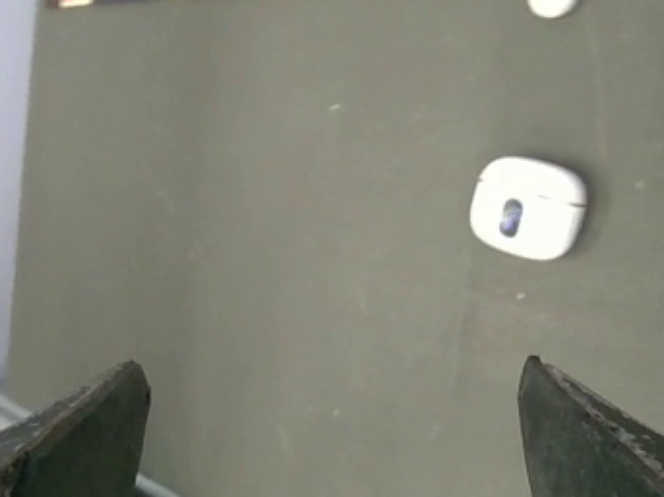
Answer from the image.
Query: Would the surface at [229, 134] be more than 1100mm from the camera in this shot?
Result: No
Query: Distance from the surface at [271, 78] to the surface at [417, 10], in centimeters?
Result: They're about 11.9cm apart.
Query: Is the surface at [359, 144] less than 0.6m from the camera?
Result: Yes
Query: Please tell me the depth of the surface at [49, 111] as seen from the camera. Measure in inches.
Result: I'd say 27.9in.
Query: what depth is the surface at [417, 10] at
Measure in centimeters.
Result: About 42.6cm.
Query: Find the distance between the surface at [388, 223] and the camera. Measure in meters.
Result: Estimated at 0.434m.
